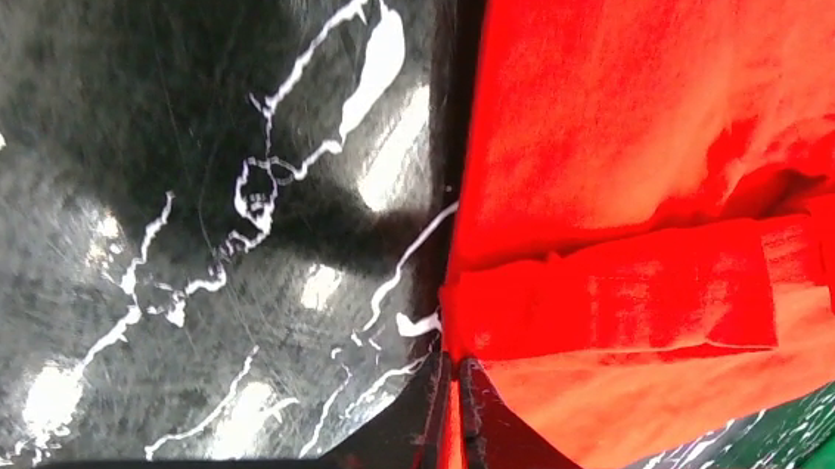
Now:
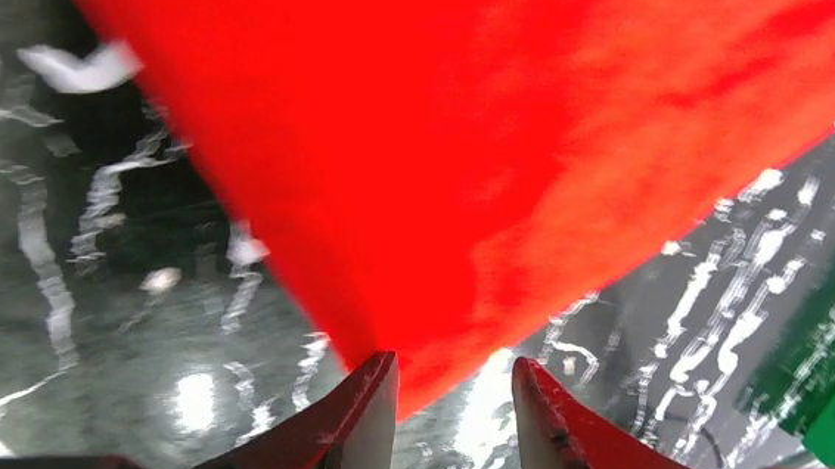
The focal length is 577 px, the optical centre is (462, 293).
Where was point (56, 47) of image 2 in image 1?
[410, 314]
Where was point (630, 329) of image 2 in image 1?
out of view
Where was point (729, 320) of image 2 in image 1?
out of view
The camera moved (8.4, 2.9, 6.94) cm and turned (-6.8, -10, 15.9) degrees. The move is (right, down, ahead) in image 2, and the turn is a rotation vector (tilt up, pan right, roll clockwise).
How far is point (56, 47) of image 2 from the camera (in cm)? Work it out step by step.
Match in image 1: (410, 314)
Lens distortion: small
Without the rotation = (410, 314) rotated by (6.8, 10, -15.9) degrees = (508, 246)
Shift in x = 508 − 56 = 452 px
Pixels from centre = 508 − 462 = 46 px
Depth = (focal length × move right − pixels from centre × move ahead) / shift = (577 × 8.4 − 46 × 6.94) / 452 = (4846.8 − 319.24) / 452 = 4527.56 / 452 = 10.0 cm
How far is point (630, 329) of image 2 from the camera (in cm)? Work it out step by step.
Match in image 1: out of view, so can't triangulate
Estimated depth ≈ 25.9 cm
